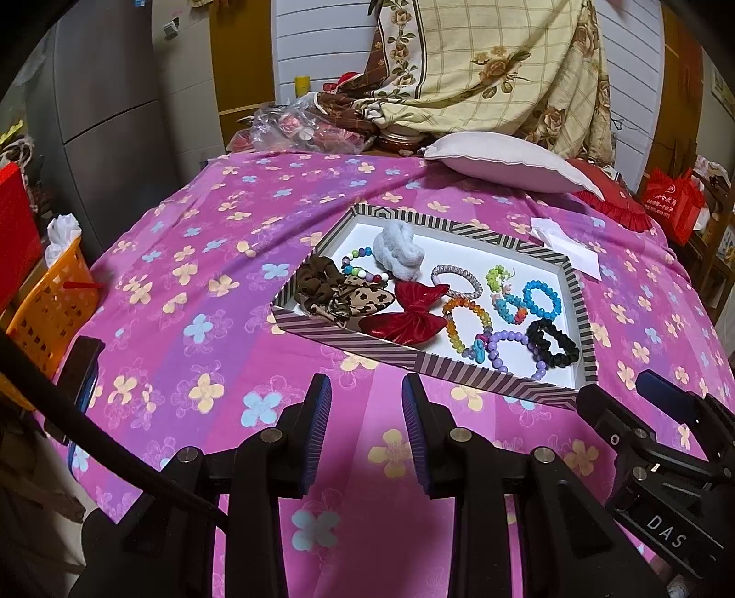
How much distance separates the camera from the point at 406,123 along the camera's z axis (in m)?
0.729

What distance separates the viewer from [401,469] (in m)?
0.195

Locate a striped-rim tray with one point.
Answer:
[413, 355]

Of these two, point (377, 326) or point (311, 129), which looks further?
point (311, 129)

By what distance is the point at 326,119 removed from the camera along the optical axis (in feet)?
2.512

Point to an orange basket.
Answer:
[50, 303]

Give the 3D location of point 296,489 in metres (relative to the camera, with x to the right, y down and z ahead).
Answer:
(-0.020, 0.049, 0.065)

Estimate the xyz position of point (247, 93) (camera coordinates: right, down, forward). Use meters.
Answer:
(-0.557, -0.994, 0.931)

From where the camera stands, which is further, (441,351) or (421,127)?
(421,127)

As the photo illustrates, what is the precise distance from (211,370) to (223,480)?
222mm

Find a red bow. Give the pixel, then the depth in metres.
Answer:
[406, 316], 0.275 metres

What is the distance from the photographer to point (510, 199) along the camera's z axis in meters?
0.531

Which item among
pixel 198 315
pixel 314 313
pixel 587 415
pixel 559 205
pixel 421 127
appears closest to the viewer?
pixel 587 415

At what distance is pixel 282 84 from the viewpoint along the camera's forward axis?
907mm

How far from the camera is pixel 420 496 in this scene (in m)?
0.180

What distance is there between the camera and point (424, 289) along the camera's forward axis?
29.9 centimetres

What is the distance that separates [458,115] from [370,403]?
0.929 metres

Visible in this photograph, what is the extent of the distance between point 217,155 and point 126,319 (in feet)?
4.494

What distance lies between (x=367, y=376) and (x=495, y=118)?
0.872m

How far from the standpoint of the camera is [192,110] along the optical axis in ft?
3.300
